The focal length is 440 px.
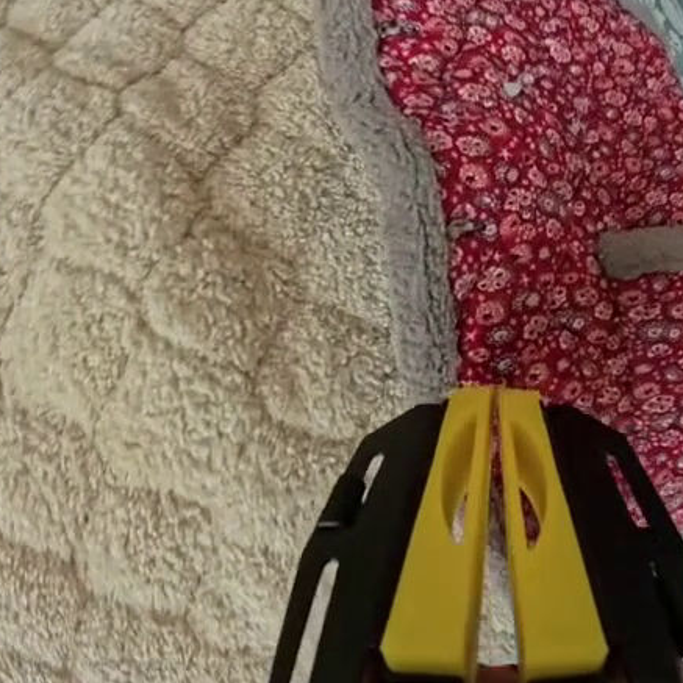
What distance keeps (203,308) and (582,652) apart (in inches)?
7.82

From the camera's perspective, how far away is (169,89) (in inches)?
8.38

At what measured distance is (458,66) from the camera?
261mm

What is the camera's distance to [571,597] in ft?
0.19

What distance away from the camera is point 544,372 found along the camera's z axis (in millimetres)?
254

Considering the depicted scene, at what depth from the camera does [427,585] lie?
0.218 ft

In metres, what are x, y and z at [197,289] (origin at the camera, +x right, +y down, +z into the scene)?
(-0.068, -0.025, 0.209)

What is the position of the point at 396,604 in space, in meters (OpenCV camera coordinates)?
(0.007, 0.043, 0.065)

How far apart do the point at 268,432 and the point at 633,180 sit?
1.081ft

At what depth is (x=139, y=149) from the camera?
0.667 feet

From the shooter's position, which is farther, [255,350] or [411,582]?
[255,350]

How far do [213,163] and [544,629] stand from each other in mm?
236

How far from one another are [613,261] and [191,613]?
354 millimetres

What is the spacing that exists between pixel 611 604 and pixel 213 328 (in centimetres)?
19.4

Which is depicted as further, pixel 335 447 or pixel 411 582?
pixel 335 447

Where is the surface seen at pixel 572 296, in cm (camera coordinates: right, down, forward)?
(15.0, -3.4, 26.4)

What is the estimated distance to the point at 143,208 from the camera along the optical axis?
0.664 feet

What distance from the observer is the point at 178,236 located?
0.681ft

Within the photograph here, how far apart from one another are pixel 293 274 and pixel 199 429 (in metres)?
0.09

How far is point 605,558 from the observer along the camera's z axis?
0.198ft

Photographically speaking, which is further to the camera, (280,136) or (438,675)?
(280,136)
